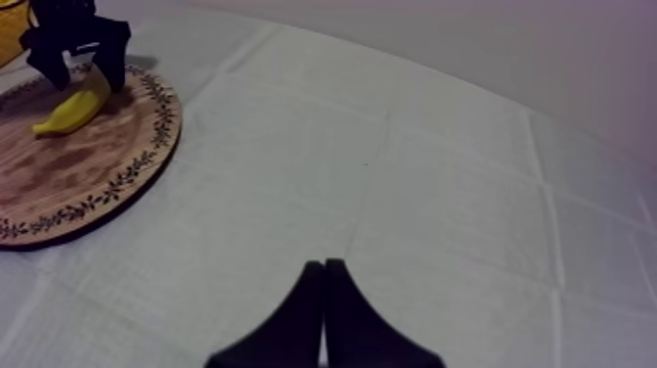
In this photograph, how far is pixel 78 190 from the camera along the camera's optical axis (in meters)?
0.282

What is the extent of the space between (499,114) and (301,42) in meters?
0.325

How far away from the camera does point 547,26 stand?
0.513 metres

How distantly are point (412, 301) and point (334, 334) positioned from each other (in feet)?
0.753

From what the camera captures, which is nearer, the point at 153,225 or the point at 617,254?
the point at 153,225

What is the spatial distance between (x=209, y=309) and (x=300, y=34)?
1.526 ft

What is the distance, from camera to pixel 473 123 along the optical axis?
1.666 feet

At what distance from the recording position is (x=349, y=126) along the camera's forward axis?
1.423 ft

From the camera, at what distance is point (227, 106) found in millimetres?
414

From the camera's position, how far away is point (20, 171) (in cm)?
27.8

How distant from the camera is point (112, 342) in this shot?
213 mm

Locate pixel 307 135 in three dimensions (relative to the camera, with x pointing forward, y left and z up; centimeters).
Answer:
(40.8, 3.5, 5.4)

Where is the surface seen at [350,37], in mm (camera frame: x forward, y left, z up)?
(593, -18, 243)

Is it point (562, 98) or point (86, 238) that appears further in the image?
point (562, 98)

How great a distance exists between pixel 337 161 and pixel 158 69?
27.3cm

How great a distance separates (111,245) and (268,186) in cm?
15.0

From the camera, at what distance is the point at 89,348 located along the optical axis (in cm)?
20.4

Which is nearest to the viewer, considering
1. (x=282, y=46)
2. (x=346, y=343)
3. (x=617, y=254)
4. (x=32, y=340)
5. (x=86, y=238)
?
(x=346, y=343)

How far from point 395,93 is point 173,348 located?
1.372 ft

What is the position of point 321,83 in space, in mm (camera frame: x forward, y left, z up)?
(486, 24, 133)

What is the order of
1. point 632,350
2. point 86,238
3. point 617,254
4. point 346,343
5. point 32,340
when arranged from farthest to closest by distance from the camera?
point 617,254, point 632,350, point 86,238, point 32,340, point 346,343

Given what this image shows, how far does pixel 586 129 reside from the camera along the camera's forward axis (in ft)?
1.939

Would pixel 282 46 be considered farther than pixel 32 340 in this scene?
Yes
